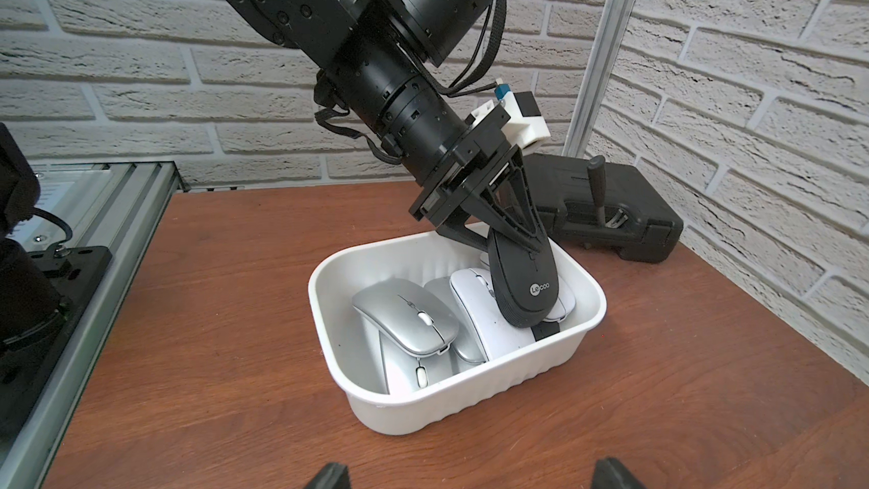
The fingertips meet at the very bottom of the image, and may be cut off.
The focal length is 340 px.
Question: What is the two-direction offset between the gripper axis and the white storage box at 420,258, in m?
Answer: left: 0.057 metres / down: 0.044 metres

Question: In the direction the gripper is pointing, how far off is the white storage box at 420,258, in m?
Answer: roughly 0.261 metres

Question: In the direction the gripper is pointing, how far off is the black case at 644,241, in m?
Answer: roughly 0.376 metres

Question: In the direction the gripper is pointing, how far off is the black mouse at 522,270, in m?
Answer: roughly 0.205 metres

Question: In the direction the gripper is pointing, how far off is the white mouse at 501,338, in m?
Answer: roughly 0.188 metres

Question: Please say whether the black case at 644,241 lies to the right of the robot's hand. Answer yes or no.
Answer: yes

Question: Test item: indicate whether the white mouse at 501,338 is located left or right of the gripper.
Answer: right

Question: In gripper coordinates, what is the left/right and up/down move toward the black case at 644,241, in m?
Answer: right: 0.226 metres / down: 0.067 metres

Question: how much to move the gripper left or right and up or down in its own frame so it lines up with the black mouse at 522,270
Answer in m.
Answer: right: 0.039 metres / down: 0.032 metres

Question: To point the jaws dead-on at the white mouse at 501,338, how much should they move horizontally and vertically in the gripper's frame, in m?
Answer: right: 0.023 metres / down: 0.085 metres

